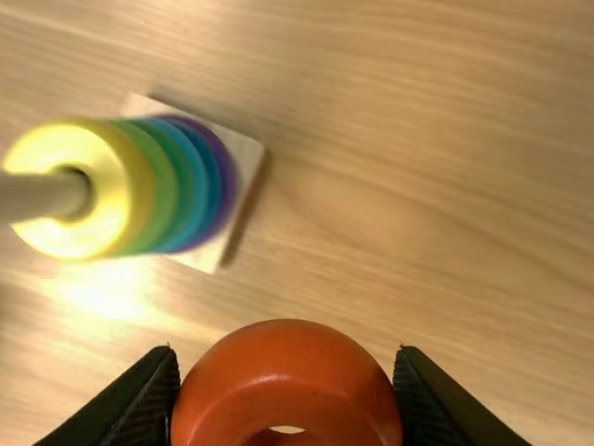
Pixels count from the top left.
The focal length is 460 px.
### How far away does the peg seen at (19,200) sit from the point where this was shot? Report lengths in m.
0.111

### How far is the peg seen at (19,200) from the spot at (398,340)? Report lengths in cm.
24.0

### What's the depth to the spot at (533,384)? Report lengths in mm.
295

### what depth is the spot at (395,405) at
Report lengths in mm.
87

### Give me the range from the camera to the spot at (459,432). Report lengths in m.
0.062

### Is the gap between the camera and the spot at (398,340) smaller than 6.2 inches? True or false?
false

